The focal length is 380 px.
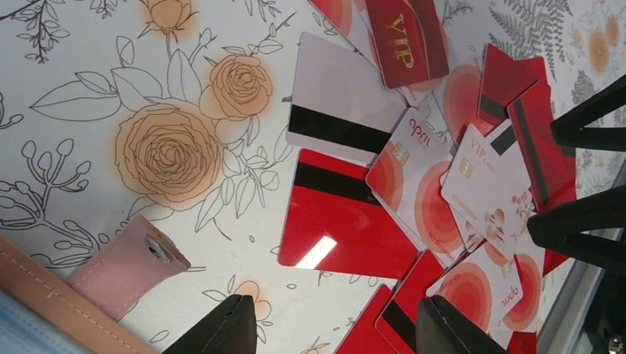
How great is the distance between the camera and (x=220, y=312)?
0.082 meters

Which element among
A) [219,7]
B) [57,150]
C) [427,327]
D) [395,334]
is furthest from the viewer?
[395,334]

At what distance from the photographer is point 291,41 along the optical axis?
0.176 m

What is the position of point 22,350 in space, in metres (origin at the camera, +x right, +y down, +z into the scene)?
(-0.087, 0.052, 0.118)

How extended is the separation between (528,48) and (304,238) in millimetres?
230

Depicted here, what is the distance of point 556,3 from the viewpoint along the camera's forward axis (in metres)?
0.300

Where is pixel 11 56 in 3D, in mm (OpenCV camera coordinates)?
(-95, -38, 124)

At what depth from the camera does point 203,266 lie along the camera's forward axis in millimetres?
154

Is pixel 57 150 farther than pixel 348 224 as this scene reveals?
No

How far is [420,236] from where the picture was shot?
0.213 m

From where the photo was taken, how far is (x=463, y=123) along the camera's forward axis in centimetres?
23.6

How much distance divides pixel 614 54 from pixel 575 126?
233 mm

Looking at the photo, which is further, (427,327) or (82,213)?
(82,213)

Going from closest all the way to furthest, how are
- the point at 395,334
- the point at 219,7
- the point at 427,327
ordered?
the point at 427,327, the point at 219,7, the point at 395,334

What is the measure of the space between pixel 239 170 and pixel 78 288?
0.229 feet

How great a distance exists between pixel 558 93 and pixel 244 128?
269mm

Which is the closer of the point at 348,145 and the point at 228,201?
the point at 228,201

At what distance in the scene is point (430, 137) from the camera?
0.717 feet

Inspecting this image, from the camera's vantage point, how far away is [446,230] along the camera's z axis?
8.86 inches

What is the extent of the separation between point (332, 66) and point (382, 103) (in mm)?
34

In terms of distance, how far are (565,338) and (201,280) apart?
0.301 m

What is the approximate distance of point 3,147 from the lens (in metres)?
0.123

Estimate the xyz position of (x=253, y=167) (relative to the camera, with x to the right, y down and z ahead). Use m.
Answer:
(-0.025, -0.004, 0.165)
